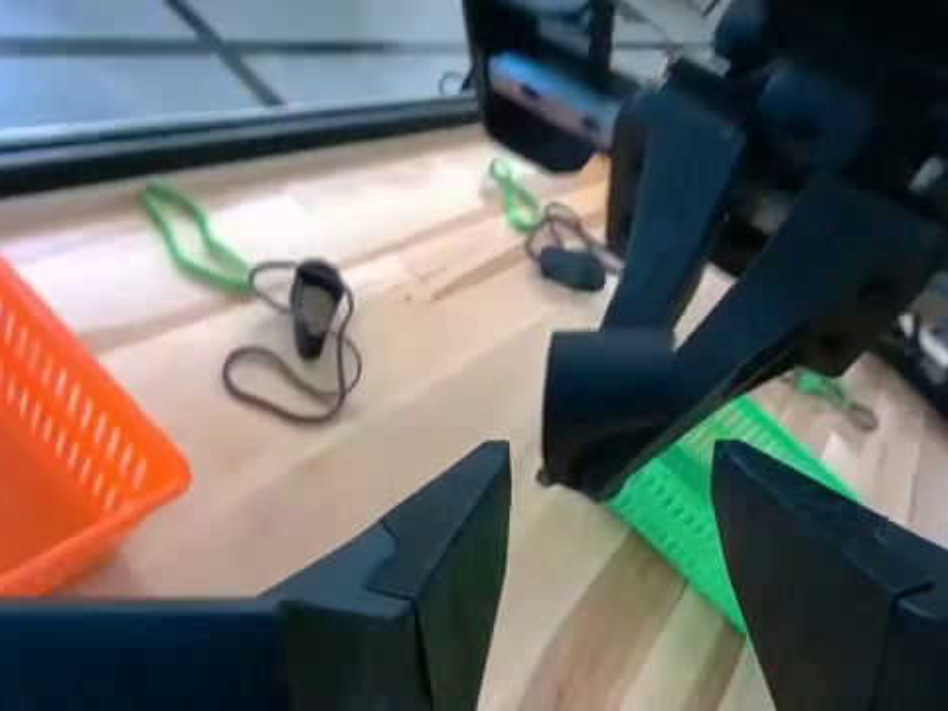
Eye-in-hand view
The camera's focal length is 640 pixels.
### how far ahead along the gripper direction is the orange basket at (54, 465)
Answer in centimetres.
10.6 centimetres

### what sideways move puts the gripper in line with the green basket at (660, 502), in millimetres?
right by 41 millimetres

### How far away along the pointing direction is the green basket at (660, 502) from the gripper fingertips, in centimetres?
19.2 centimetres

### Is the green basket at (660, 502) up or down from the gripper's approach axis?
down

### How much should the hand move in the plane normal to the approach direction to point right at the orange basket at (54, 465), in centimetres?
left by 19.4 centimetres, down by 5.8 centimetres

